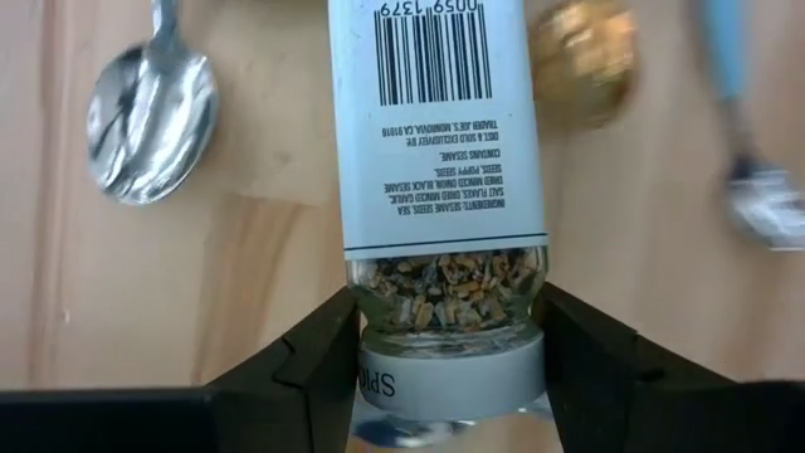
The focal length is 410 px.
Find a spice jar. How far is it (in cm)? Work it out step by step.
Pixel: (445, 238)
Endpoints: (342, 213), (541, 200)
Size in the image = √((541 − 342)² + (213 − 200)²) = 199 px
True size ≈ 4.0 cm
Depth = focal length × true size ÷ size in the image = 410 × 4.0 ÷ 199 = 8.2 cm
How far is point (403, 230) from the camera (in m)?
0.080
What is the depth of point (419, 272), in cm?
8.0
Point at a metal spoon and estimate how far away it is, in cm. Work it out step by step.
Pixel: (152, 113)
Endpoints: (100, 187), (194, 53)
Size in the image = √((194 − 100)² + (187 − 53)²) = 164 px
True size ≈ 5.4 cm
Depth = focal length × true size ÷ size in the image = 410 × 5.4 ÷ 164 = 13.5 cm
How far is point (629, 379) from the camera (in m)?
0.060
